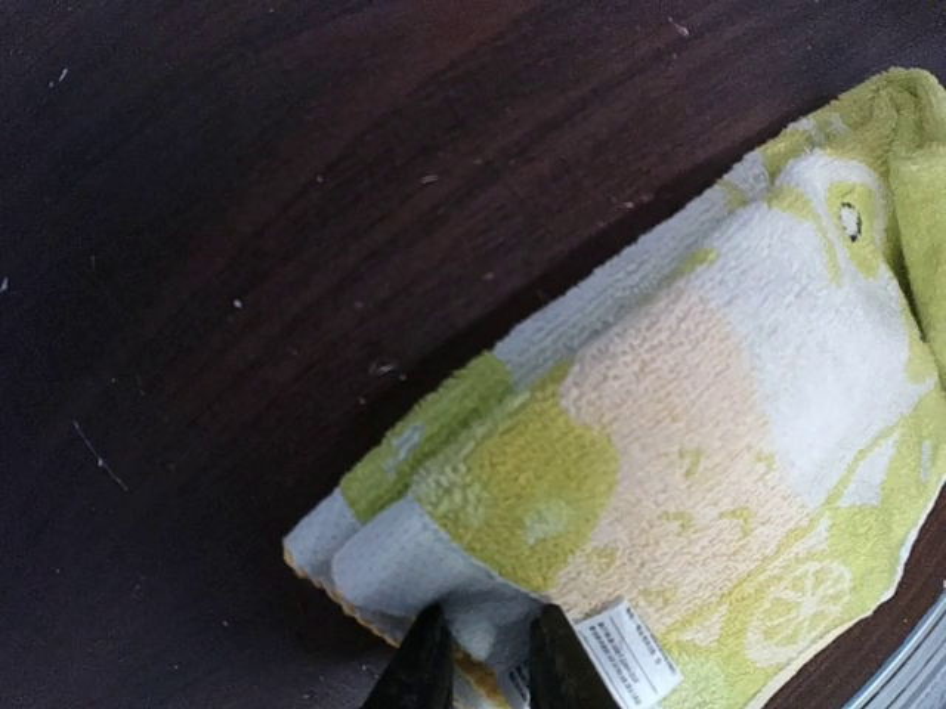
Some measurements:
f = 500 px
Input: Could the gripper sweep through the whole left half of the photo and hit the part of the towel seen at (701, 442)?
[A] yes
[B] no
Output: [B] no
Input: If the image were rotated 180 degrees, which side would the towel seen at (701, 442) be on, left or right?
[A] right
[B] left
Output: [B] left
